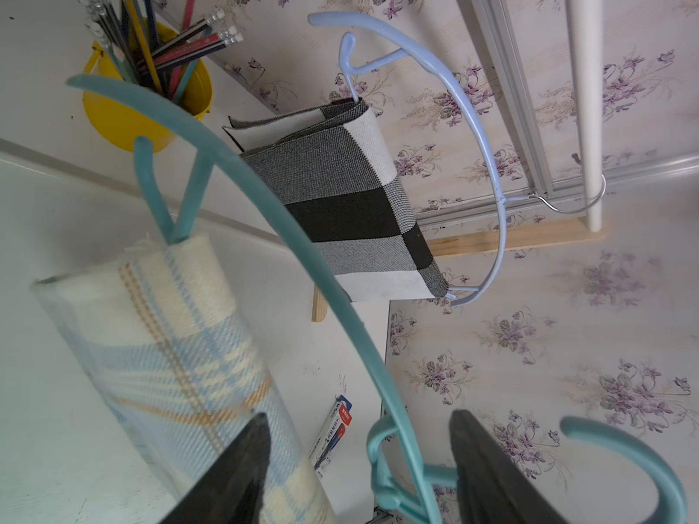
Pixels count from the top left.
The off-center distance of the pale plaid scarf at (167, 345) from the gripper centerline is 3.9 inches to the left.
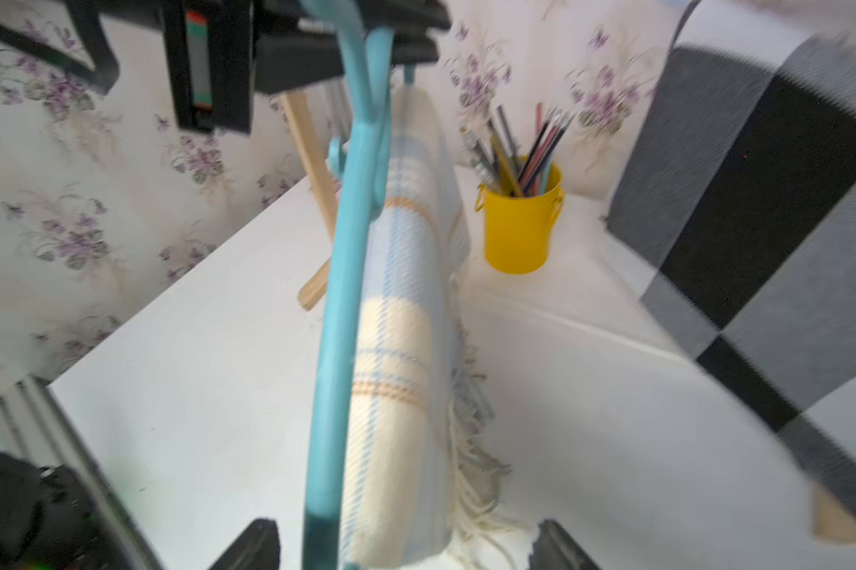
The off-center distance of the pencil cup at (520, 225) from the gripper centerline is 5.9 inches to the right.
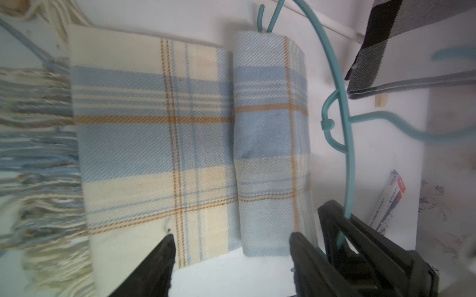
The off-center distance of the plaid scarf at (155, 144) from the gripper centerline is 3.5 inches to the left.
